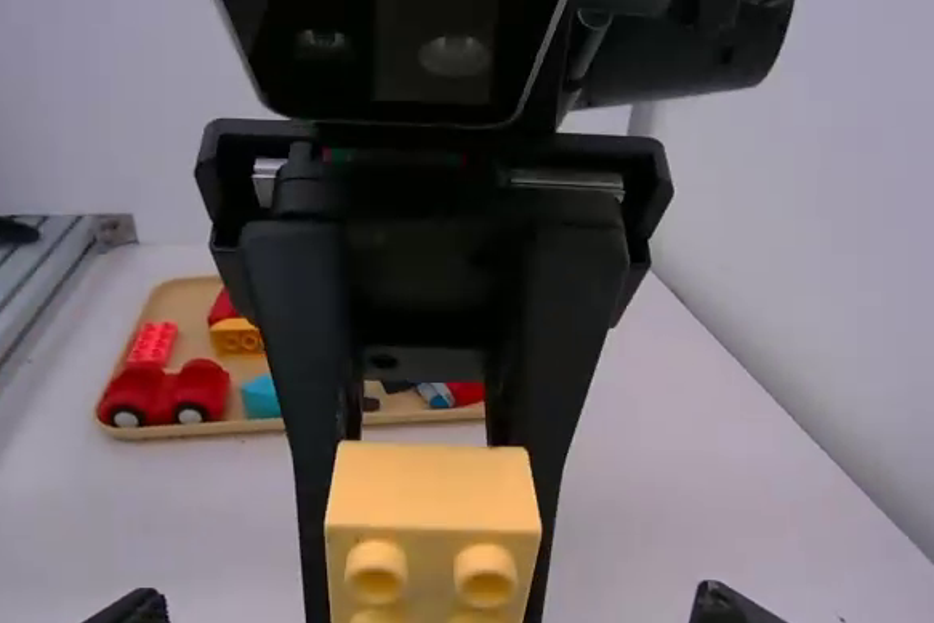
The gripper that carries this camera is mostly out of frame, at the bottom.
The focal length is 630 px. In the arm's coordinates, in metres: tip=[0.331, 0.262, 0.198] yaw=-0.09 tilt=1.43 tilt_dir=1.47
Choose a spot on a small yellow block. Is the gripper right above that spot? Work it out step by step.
Small yellow block: at (433, 497)
Spot straight below the gripper: (427, 620)
Gap right in the image ≈ 0.001 m
Gap up in the image ≈ 0.012 m
Image right, in the arm's axes = (cos(yaw), sin(yaw)) = (cos(-0.09), sin(-0.09)) = (0.996, -0.090)
Image up, in the arm's axes = (-sin(yaw), cos(yaw)) = (0.090, 0.996)
Move = gap right * image right + gap up * image up = 0.001 * (0.996, -0.090) + 0.012 * (0.090, 0.996) = (0.002, 0.012) m
Target = tip + move = (0.331, 0.262) + (0.002, 0.012) = (0.333, 0.274) m
Distance to move = sqrt(0.002^2 + 0.012^2) = 0.012 m
Lined up (within 0.02 m)? 0.012 < 0.02, so yes
